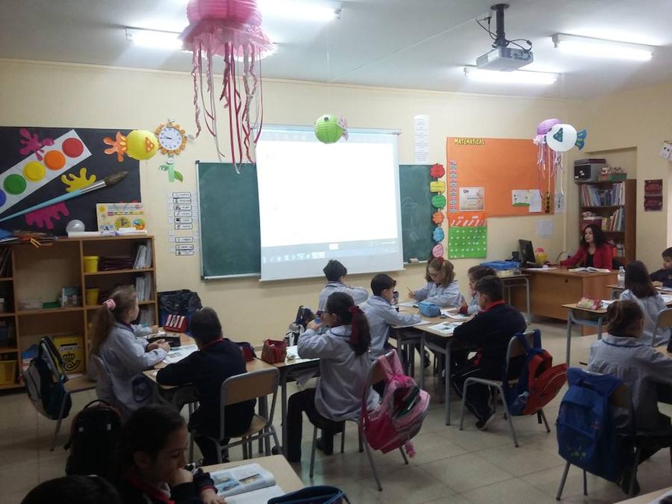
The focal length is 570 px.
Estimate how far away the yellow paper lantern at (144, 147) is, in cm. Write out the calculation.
Endpoints: (125, 145), (159, 145)
Actual size ~ 30.6 cm
Size in pixels = 159 - 125 = 34 px
Distance from the camera = focal length * actual size / size in pixels = 570 * 30.6 / 34 = 513.0 cm
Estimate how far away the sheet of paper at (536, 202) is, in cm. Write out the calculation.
Endpoints: (535, 189), (535, 213)
Actual size ~ 34.2 cm
Size in pixels = 213 - 189 = 24 px
Distance from the camera = focal length * actual size / size in pixels = 570 * 34.2 / 24 = 812.2 cm
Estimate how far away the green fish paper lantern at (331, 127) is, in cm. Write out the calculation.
Endpoints: (313, 129), (347, 129)
Actual size ~ 30.6 cm
Size in pixels = 347 - 313 = 34 px
Distance from the camera = focal length * actual size / size in pixels = 570 * 30.6 / 34 = 513.0 cm
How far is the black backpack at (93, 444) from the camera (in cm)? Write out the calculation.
Endpoints: (99, 400), (87, 475)
Actual size ~ 34.5 cm
Size in pixels = sqrt((99 - 87)**2 + (475 - 400)**2) = 76 px
Distance from the camera = focal length * actual size / size in pixels = 570 * 34.5 / 76 = 258.8 cm
